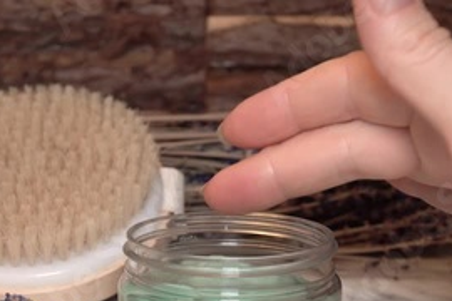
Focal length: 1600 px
Q1. The jar rim — depth? Answer in cm.
A1. 57.9 cm

Q2. How long would the jar rim be if I held it up to a ruler? Answer in cm.
A2. 7.4 cm

Q3. In this picture, how far from the camera is the brush bristles? Answer in cm.
A3. 59.7 cm

